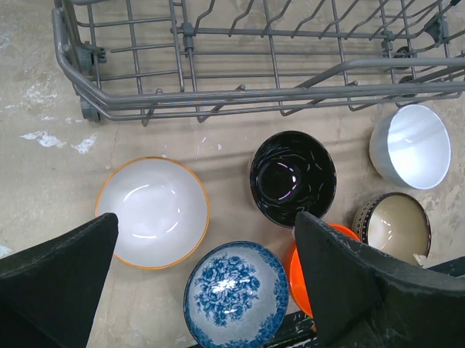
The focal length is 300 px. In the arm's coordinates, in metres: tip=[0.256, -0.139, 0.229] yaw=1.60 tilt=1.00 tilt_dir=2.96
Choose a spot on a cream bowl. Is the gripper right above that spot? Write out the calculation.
Cream bowl: at (153, 211)
Where the gripper would land: (157, 213)
Offset right in the picture ≈ -0.005 m
Offset up in the picture ≈ 0.003 m
Picture right, in the arm's axes = (cos(yaw), sin(yaw)) = (cos(1.60), sin(1.60)) = (-0.029, 1.000)
Picture up, in the arm's axes = (-sin(yaw), cos(yaw)) = (-1.000, -0.029)
Move = offset right × picture right + offset up × picture up = -0.005 × (-0.029, 1.000) + 0.003 × (-1.000, -0.029) = (-0.003, -0.005) m
Goal = tip + move = (0.256, -0.139) + (-0.003, -0.005) = (0.253, -0.144) m
Length of the move = √((-0.003)² + (-0.005)²) = 0.006 m
Lined up (within 0.02 m)? 0.006 < 0.02, so yes
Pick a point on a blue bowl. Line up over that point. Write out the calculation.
Blue bowl: at (235, 293)
Where the gripper would land: (157, 213)
Offset right in the picture ≈ 0.097 m
Offset up in the picture ≈ -0.096 m
Picture right, in the arm's axes = (cos(yaw), sin(yaw)) = (cos(1.60), sin(1.60)) = (-0.029, 1.000)
Picture up, in the arm's axes = (-sin(yaw), cos(yaw)) = (-1.000, -0.029)
Move = offset right × picture right + offset up × picture up = 0.097 × (-0.029, 1.000) + (-0.096) × (-1.000, -0.029) = (0.093, 0.100) m
Goal = tip + move = (0.256, -0.139) + (0.093, 0.100) = (0.349, -0.039) m
Length of the move = √(0.093² + 0.100²) = 0.137 m
Lined up already (within 0.02 m)? 0.137 ≥ 0.02, so no
